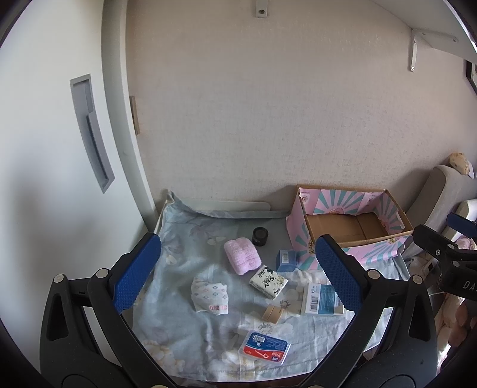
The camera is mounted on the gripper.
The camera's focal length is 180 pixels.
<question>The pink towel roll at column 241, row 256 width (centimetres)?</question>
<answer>6.5 cm</answer>
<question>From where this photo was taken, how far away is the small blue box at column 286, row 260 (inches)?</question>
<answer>14.7 in</answer>
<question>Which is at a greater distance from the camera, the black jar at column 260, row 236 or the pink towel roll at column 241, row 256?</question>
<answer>The black jar</answer>
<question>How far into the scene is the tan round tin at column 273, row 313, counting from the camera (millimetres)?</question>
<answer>299 mm</answer>
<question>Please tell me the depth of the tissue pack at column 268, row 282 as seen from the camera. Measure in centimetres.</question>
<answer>34.9 cm</answer>
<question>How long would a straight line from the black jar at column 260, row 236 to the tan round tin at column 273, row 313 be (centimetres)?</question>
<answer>18.9 cm</answer>
